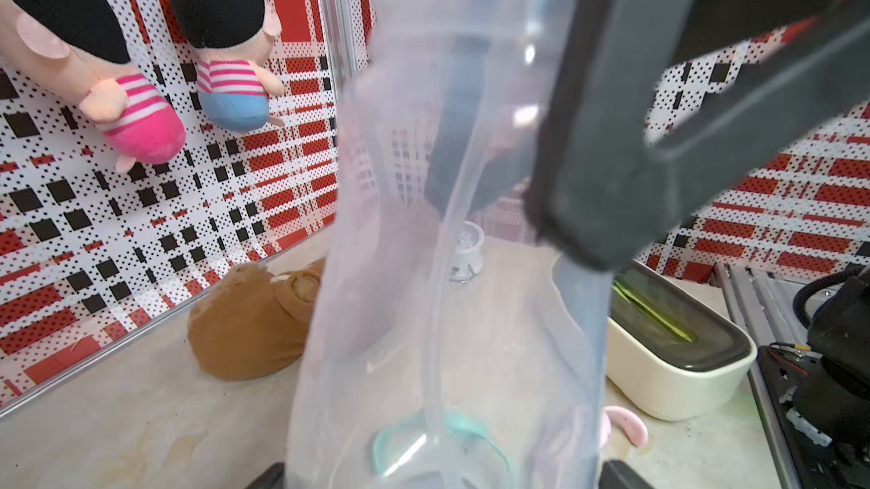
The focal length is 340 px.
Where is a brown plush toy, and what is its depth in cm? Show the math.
Pixel: (250, 319)
Endpoints: (253, 264), (260, 376)
Size in the image = √((260 - 253)² + (376 - 264)²) = 112 px
True size ≈ 11.7 cm
Distance from the camera = focal length × true size / size in the image = 340 × 11.7 / 112 = 35.5 cm
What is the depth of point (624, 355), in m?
0.35
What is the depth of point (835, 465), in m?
0.29
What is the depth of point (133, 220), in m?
0.47
